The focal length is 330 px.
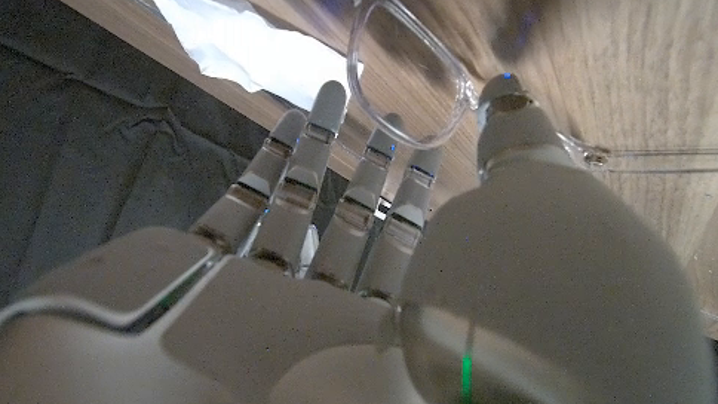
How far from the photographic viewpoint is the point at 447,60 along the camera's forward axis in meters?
0.15

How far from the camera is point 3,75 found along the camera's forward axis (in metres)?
0.41

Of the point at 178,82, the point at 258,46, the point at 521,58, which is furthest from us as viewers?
the point at 178,82

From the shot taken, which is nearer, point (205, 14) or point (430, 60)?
point (430, 60)

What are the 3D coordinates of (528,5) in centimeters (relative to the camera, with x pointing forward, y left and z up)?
(10.8, -5.4, 5.8)

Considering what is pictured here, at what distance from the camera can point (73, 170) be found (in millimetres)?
476

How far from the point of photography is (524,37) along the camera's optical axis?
0.400ft

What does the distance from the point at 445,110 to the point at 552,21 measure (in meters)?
0.10

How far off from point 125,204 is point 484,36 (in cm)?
59.3

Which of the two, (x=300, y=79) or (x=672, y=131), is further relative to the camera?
(x=300, y=79)

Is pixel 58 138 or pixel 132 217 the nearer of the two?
pixel 58 138

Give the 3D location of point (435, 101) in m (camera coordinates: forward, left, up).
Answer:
(0.206, -0.047, 0.057)

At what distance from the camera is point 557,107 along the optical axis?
0.15 metres

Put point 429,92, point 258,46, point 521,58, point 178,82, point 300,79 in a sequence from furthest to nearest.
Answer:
point 178,82, point 300,79, point 258,46, point 429,92, point 521,58

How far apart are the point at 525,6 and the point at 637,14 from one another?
2.9cm

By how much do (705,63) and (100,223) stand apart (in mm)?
665

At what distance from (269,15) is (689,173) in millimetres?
224

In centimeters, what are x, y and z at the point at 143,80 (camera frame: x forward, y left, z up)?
(50.6, 33.9, 17.5)

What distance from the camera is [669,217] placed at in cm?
20.7

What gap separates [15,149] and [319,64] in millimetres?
490

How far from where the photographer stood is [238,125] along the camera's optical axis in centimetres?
62.4

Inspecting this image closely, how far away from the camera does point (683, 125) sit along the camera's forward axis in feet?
0.42

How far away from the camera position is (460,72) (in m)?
0.16
